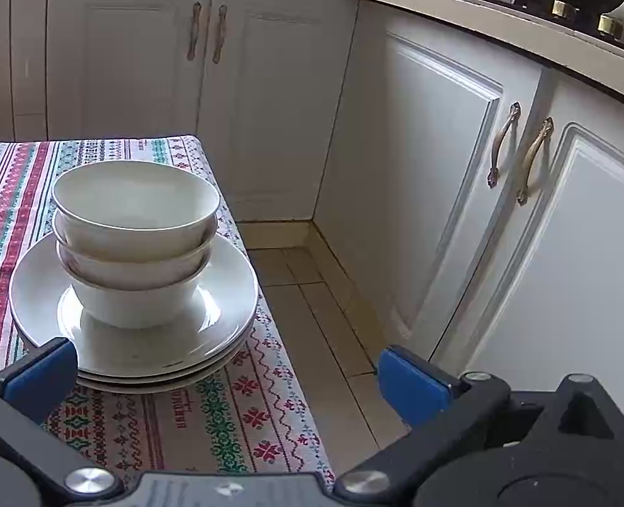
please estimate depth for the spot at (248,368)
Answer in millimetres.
334 millimetres

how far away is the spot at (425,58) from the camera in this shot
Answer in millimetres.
868 millimetres

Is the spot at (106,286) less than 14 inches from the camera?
yes

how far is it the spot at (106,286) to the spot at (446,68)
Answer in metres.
0.762 metres

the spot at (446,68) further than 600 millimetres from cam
yes

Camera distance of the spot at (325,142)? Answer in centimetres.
128.4 centimetres

